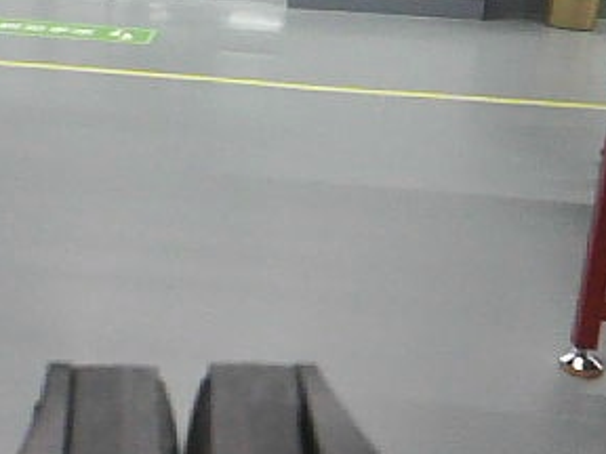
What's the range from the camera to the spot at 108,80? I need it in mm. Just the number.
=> 3507
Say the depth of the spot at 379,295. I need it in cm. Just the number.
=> 219.4
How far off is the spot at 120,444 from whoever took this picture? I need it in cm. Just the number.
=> 9.9
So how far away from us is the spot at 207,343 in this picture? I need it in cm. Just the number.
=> 194.5
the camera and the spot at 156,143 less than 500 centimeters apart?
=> yes
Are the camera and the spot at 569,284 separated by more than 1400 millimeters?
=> yes
